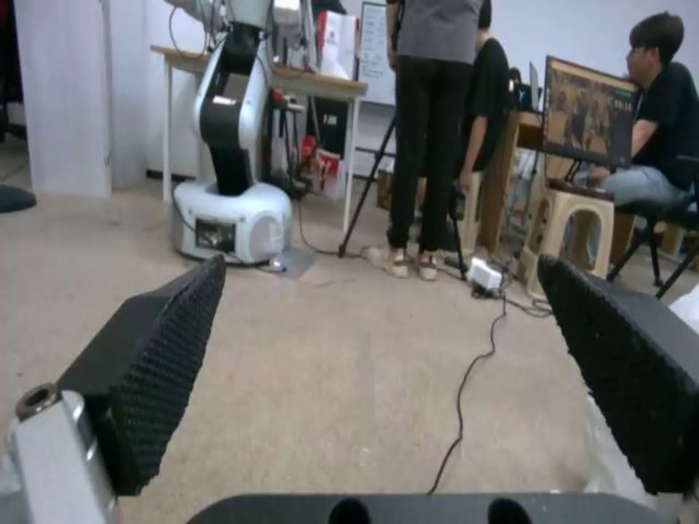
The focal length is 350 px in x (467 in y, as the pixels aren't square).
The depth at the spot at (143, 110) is 2.52 m.
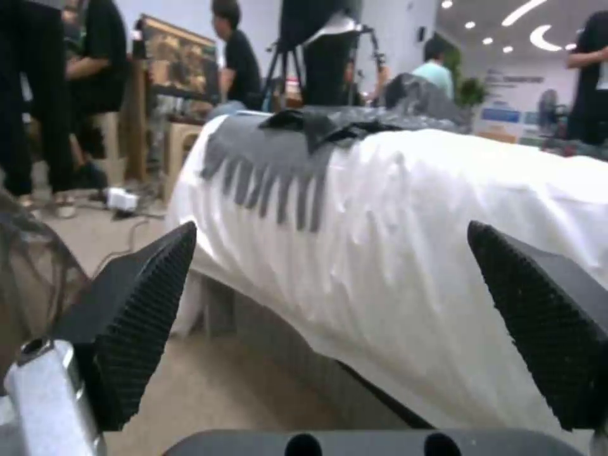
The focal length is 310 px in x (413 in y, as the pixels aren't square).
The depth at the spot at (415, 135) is 0.49 m.
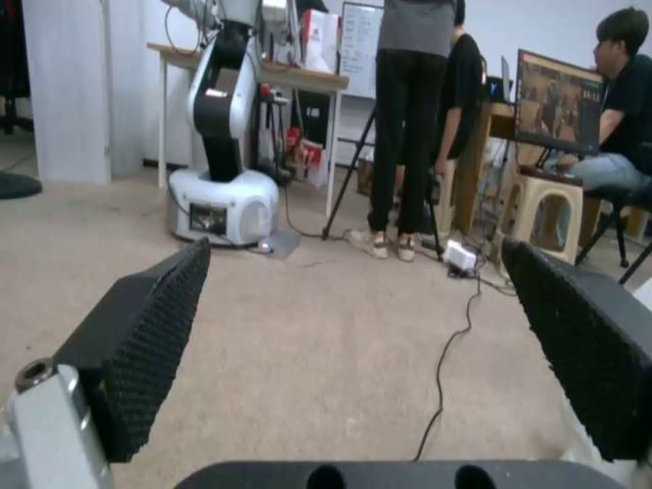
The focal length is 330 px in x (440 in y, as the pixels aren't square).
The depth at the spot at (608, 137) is 2.00 m.
